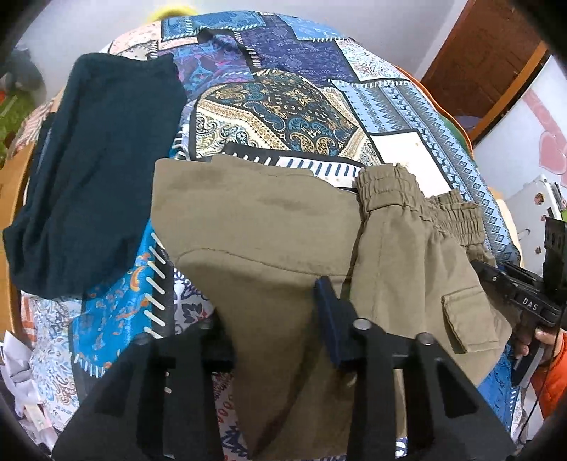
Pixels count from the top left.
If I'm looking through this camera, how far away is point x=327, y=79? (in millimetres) approximately 309 mm
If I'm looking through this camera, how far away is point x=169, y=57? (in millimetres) approximately 203 mm
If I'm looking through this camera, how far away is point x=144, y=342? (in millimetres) approximately 62 mm
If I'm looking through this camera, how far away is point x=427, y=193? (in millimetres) approximately 236 mm
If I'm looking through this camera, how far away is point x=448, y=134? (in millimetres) approximately 275 mm
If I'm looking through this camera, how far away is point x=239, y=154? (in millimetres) approximately 163 mm
